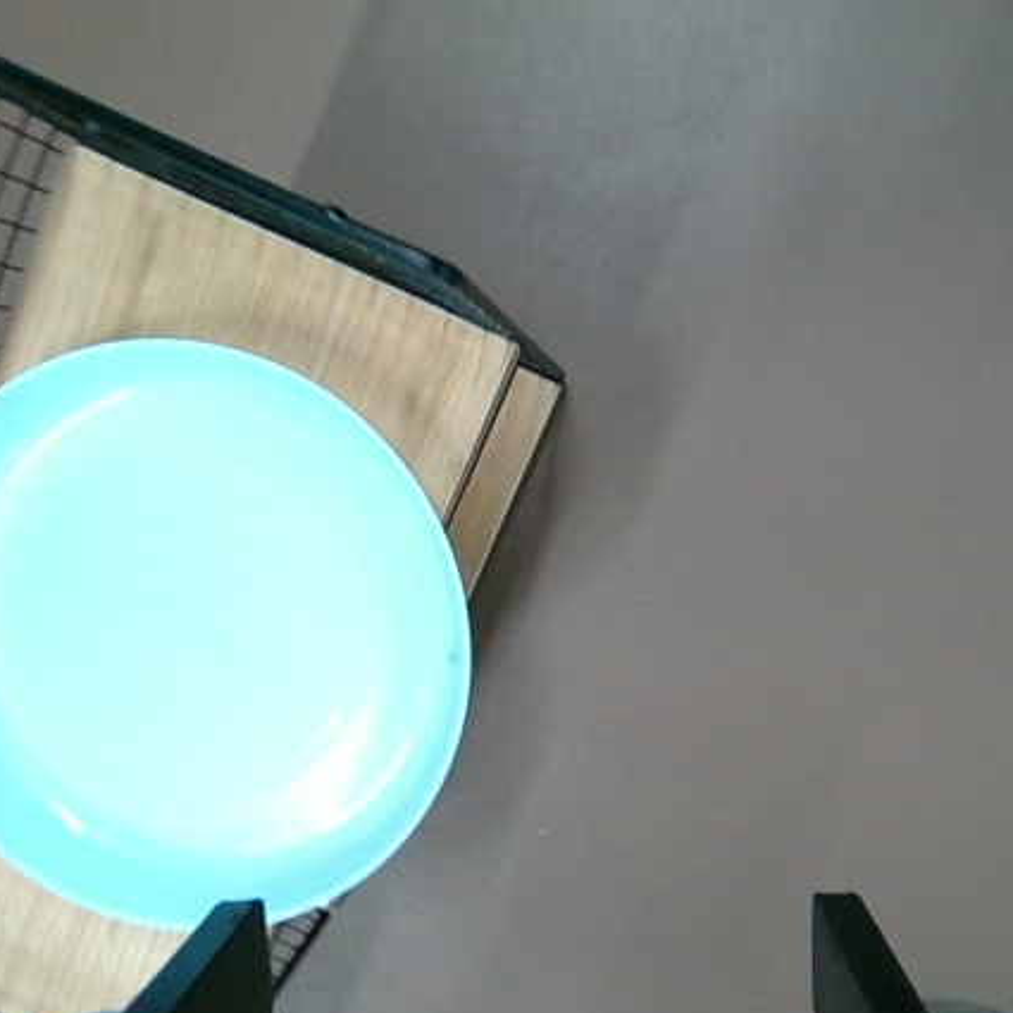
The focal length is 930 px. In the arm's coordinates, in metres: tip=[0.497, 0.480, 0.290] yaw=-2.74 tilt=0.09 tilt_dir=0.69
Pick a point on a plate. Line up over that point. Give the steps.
Plate: at (179, 613)
Spot straight below the gripper: (624, 613)
Offset right in the picture: about -0.132 m
Offset up in the picture: about 0.031 m
Picture right, in the arm's axes = (cos(yaw), sin(yaw)) = (cos(-2.74), sin(-2.74)) = (-0.920, -0.391)
Picture up, in the arm's axes = (-sin(yaw), cos(yaw)) = (0.391, -0.920)
Move = offset right * picture right + offset up * picture up = -0.132 * (-0.920, -0.391) + 0.031 * (0.391, -0.920) = (0.134, 0.023) m
Goal = tip + move = (0.497, 0.480) + (0.134, 0.023) = (0.631, 0.503) m
Length of the move = sqrt(0.134^2 + 0.023^2) = 0.136 m
Lined up already (within 0.02 m)? 0.136 >= 0.02, so no
